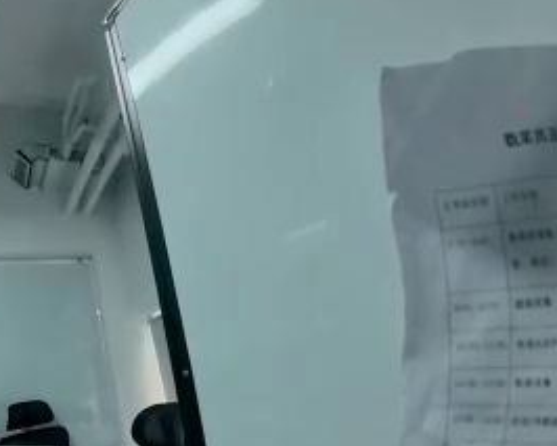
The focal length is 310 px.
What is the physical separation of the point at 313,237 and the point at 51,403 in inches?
89.78

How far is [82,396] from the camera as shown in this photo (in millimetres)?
1664

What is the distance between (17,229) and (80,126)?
0.917 metres

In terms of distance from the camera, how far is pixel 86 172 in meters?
1.927

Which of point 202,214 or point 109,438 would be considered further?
point 109,438

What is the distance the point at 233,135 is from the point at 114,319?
2.349 metres

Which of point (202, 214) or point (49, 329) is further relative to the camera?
point (49, 329)

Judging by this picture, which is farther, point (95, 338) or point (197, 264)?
point (95, 338)

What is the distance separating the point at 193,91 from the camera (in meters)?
0.258

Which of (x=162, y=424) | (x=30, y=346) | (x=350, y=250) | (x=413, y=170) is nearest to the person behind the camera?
(x=413, y=170)

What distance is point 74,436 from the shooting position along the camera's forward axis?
4.900 feet

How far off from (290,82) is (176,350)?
20.2cm

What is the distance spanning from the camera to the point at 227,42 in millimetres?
246

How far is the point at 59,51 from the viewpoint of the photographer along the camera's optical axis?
178.4cm

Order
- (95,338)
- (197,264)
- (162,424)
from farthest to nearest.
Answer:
(95,338)
(162,424)
(197,264)

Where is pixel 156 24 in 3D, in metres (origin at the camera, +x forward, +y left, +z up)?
(0.305, 0.106, 0.212)

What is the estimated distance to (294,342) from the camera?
0.178 metres

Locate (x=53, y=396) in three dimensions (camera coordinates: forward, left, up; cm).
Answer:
(151.3, 144.8, -113.7)

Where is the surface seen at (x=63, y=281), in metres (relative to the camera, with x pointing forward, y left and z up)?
(1.931, 1.543, -0.370)

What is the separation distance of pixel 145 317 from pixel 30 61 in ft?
6.849

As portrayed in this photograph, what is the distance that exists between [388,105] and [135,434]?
43.04 inches

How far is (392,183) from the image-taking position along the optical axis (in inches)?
6.00

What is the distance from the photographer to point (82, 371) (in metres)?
1.746
